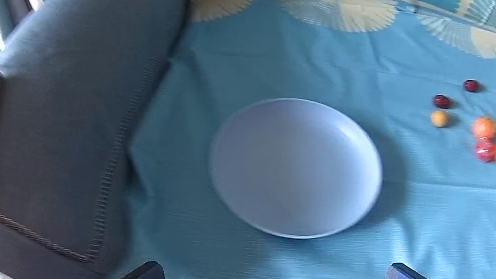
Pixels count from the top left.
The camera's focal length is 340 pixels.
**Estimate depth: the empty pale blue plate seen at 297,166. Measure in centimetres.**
40.3cm or so.

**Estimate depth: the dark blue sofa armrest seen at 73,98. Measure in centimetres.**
29.0cm or so.

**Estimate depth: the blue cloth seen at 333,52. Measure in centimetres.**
54.2cm or so.

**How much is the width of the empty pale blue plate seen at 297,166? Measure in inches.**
Somewhere near 7.9in.

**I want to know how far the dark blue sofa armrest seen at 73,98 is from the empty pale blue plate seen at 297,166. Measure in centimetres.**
My estimate is 26.3cm.

